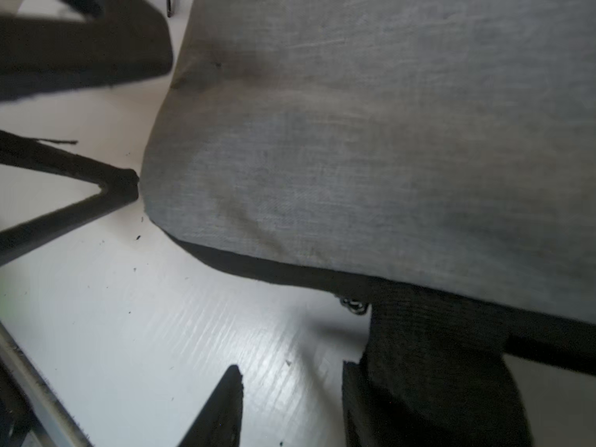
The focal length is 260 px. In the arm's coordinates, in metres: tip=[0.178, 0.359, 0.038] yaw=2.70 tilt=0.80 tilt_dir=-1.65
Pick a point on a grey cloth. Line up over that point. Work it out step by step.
Grey cloth: at (425, 142)
Going straight down, the gripper lands at: (308, 365)
Error right in the image: about 0.053 m
Error up in the image: about 0.073 m
Image right, in the arm's axes = (cos(yaw), sin(yaw)) = (cos(2.70), sin(2.70)) = (-0.904, 0.427)
Image up, in the arm's axes = (-sin(yaw), cos(yaw)) = (-0.427, -0.904)
Move = error right * image right + error up * image up = 0.053 * (-0.904, 0.427) + 0.073 * (-0.427, -0.904) = (-0.079, -0.043) m
New position = tip + move = (0.178, 0.359) + (-0.079, -0.043) = (0.099, 0.316) m
Length of the move = sqrt((-0.079)^2 + (-0.043)^2) = 0.090 m
Lined up already (within 0.02 m)? 0.090 >= 0.02, so no
